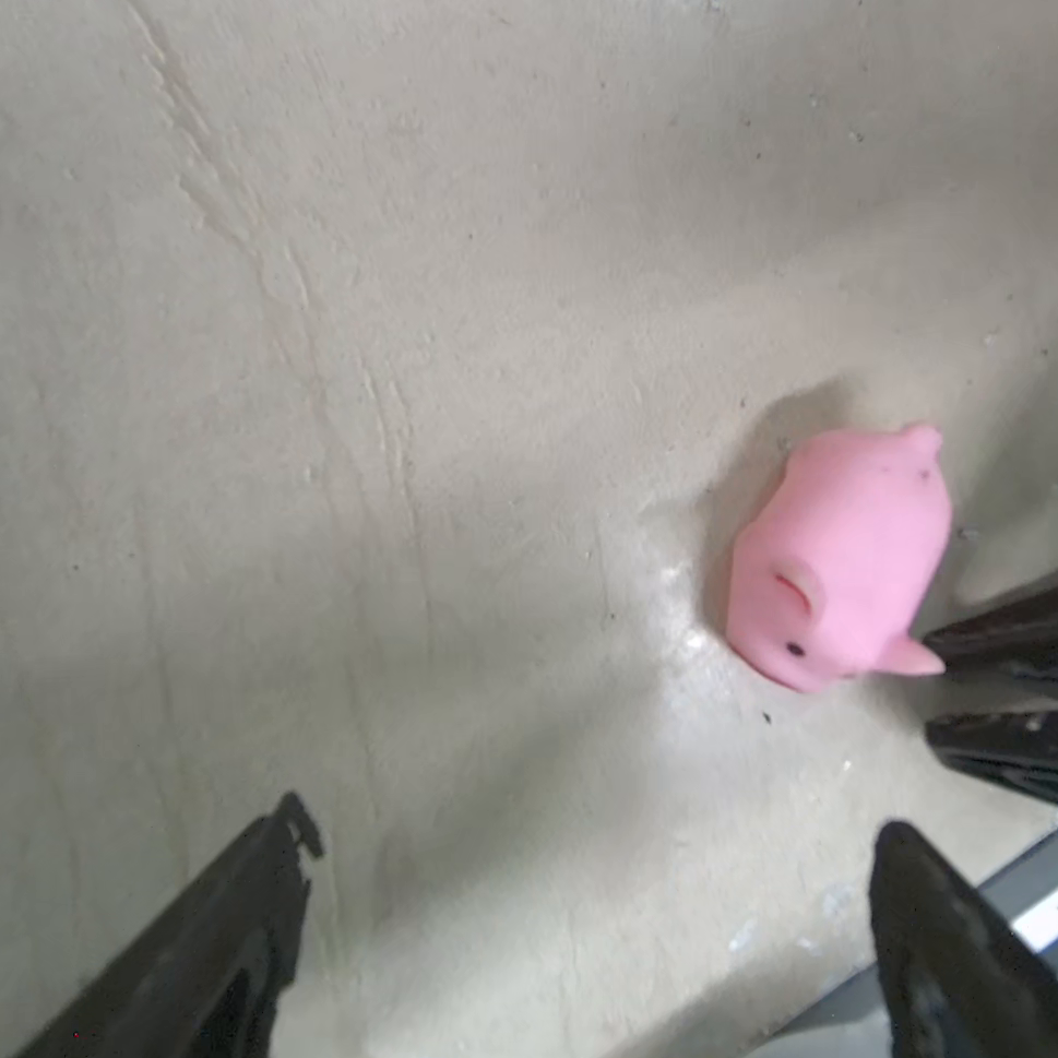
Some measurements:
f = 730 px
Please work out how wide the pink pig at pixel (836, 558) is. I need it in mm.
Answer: 34 millimetres
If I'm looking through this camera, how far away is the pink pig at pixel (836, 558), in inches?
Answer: 4.7 inches
